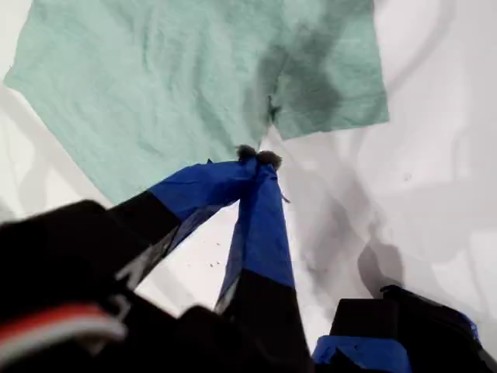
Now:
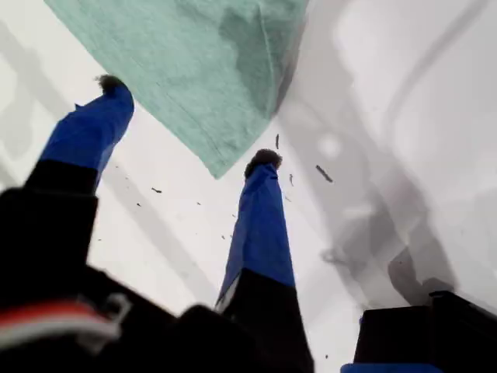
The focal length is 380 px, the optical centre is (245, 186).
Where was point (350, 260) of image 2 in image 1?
[316, 269]
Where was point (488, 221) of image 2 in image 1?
[410, 219]
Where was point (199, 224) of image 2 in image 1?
[190, 256]
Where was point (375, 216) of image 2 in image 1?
[328, 228]
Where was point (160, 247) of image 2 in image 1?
[158, 283]
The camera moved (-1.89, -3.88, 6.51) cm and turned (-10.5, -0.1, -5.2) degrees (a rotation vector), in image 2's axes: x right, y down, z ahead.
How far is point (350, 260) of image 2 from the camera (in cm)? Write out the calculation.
Same point in image 1: (316, 269)
Lens distortion: small
Corrected for the turn = (316, 269) rotated by (10.5, 0.1, 5.2) degrees = (310, 204)
Parallax in y = 204 - 260 = -56 px
Pixels from centre = 204 - 186 = 18 px
Depth = (focal length · move down - pixels from centre · move ahead) / parallax = (380 · (-3.88) - 18 · 6.51) / (-56) = (-1474.4 - 117.18) / (-56) = -1591.58 / (-56) = 28.4 cm
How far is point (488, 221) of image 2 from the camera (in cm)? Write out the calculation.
Same point in image 1: (410, 219)
Lens distortion: small
Corrected for the turn = (410, 219) rotated by (10.5, 0.1, 5.2) degrees = (410, 164)
Parallax in x = 410 - 488 = -78 px
Pixels from centre = 410 - 245 = 165 px
Depth = (focal length · move right - pixels from centre · move ahead) / parallax = (380 · (-1.89) - 165 · 6.51) / (-78) = (-718.2 - 1074.15) / (-78) = -1792.35 / (-78) = 23.0 cm
